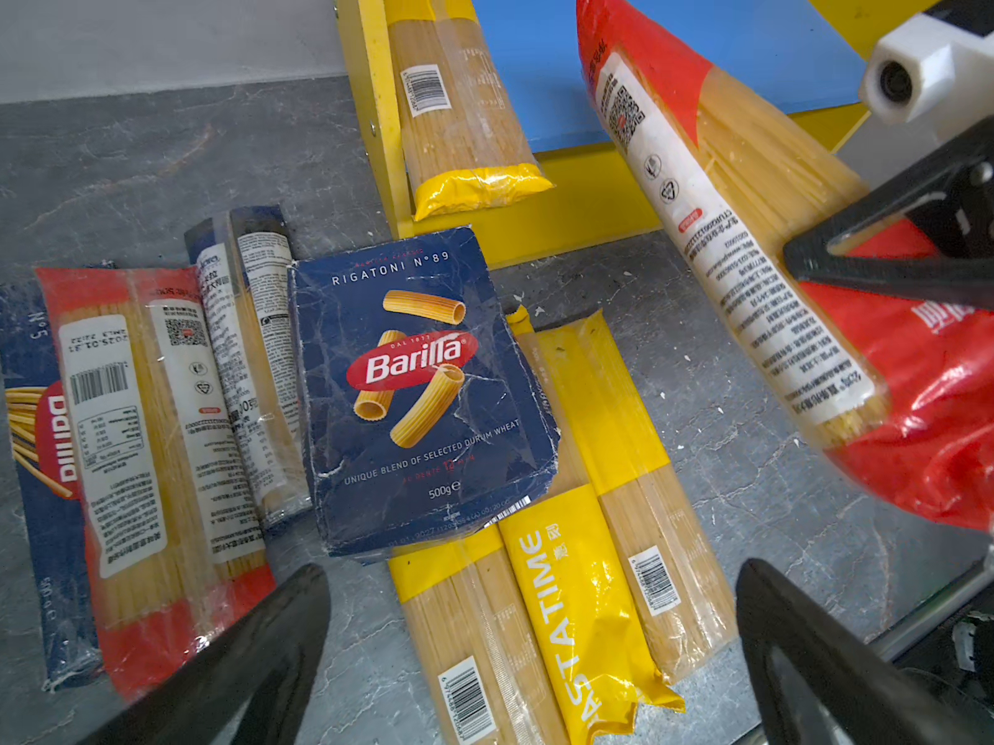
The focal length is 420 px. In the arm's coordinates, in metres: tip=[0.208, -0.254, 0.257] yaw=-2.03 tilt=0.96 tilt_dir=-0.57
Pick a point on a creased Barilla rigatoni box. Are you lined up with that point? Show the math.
Creased Barilla rigatoni box: at (429, 438)
Spot straight below the gripper: (477, 591)
Offset right in the image: about -0.038 m
Offset up in the image: about 0.081 m
Image right, in the arm's axes = (cos(yaw), sin(yaw)) = (cos(-2.03), sin(-2.03)) = (-0.443, -0.896)
Image up, in the arm's axes = (-sin(yaw), cos(yaw)) = (0.896, -0.443)
Move = offset right * image right + offset up * image up = -0.038 * (-0.443, -0.896) + 0.081 * (0.896, -0.443) = (0.089, -0.002) m
New position = tip + move = (0.208, -0.254) + (0.089, -0.002) = (0.297, -0.256) m
Length of the move = sqrt(0.089^2 + (-0.002)^2) = 0.089 m
Lined up (within 0.02 m)? 0.089 >= 0.02, so no
